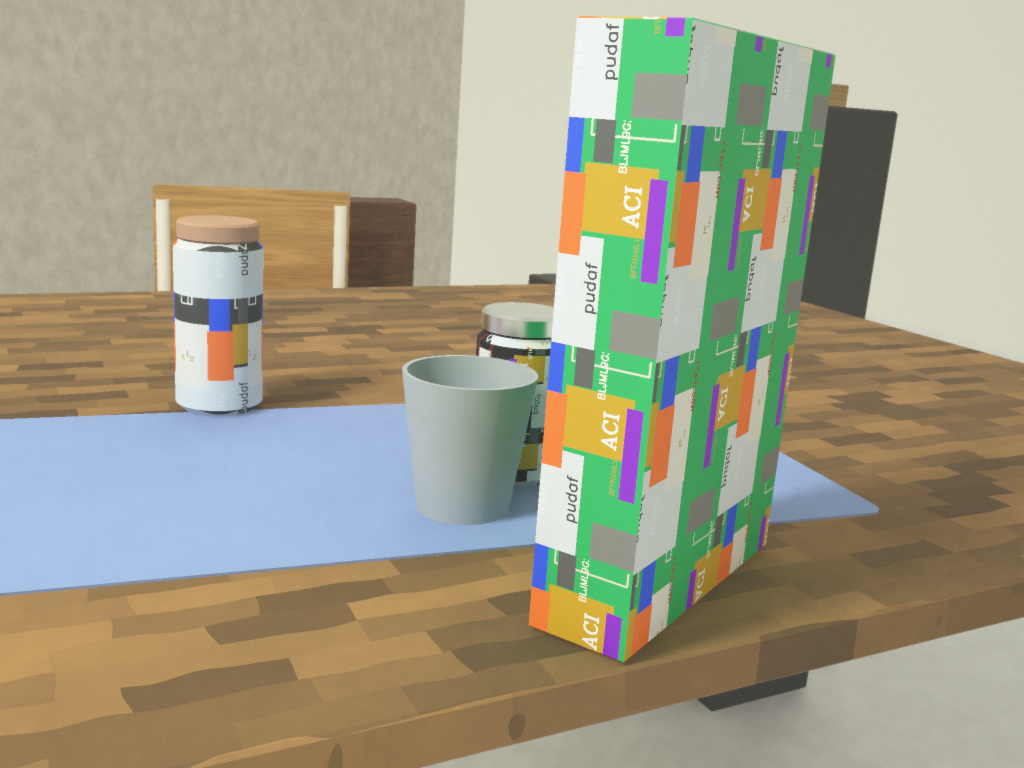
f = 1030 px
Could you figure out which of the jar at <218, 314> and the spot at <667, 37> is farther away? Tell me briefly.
My answer is the jar at <218, 314>.
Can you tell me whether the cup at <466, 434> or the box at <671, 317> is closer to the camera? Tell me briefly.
The box is closer.
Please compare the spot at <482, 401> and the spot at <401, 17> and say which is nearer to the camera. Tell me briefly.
Pretty sure it's the spot at <482, 401>.
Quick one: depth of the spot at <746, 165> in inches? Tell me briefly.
It's roughly 19.4 inches from the lens.
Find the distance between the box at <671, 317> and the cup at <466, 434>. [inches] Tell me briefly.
It's about 7.7 inches.
